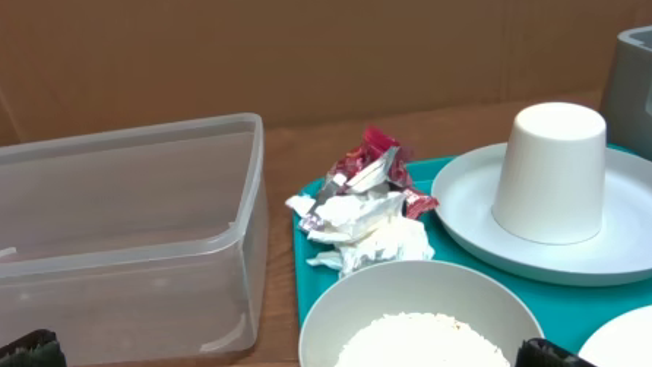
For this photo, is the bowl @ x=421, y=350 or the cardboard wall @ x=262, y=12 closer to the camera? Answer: bowl
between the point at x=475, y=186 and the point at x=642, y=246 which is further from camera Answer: point at x=475, y=186
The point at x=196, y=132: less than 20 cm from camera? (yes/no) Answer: no
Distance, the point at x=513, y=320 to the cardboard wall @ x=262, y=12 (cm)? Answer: 44.5
